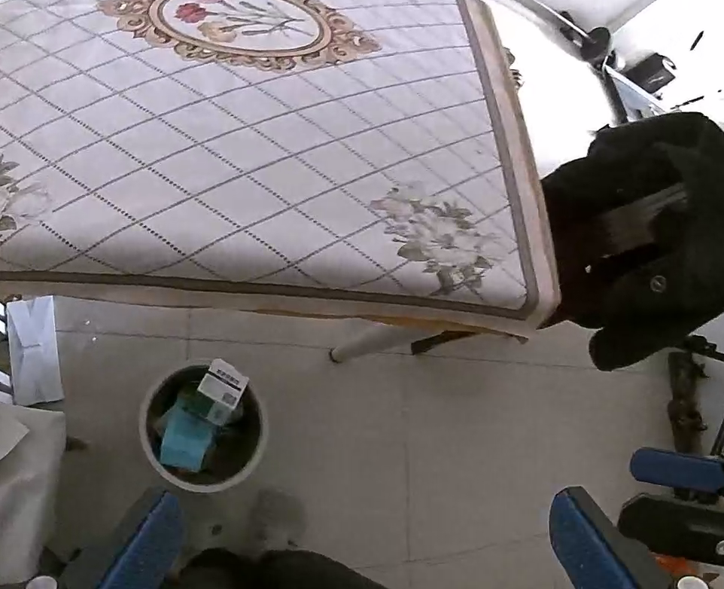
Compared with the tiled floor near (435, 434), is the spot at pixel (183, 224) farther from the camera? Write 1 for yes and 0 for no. 0
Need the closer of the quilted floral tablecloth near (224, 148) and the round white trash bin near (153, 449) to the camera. the quilted floral tablecloth
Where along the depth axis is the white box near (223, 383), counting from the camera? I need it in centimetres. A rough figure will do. around 78 cm
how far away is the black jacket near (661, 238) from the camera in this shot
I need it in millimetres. around 933 mm
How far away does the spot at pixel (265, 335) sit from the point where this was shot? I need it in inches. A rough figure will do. around 46 in
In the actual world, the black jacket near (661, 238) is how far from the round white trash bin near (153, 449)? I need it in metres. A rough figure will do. around 1.19 m
